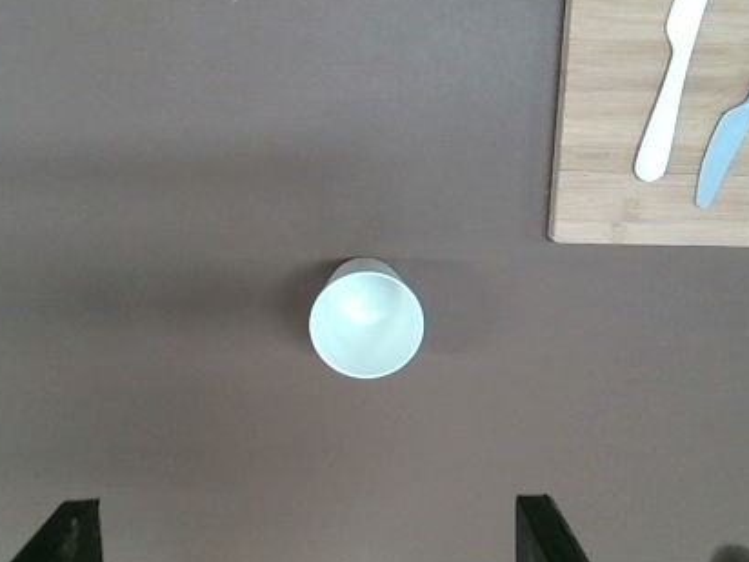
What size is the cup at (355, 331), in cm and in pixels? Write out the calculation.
Actual span ≈ 8.5 cm
Edges: (325, 362), (404, 283)
Span in pixels = √((404 − 325)² + (362 − 283)²) = 112 px
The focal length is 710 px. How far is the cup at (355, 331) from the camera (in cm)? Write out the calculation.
Depth = focal length × actual span ÷ span in pixels = 710 × 8.5 ÷ 112 = 53.9 cm
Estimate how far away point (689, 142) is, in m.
0.521
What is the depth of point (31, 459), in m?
0.585
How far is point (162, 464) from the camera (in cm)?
58.7
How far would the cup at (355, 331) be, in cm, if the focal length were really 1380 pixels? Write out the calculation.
Depth = focal length × actual span ÷ span in pixels = 1380 × 8.5 ÷ 112 = 104.7 cm
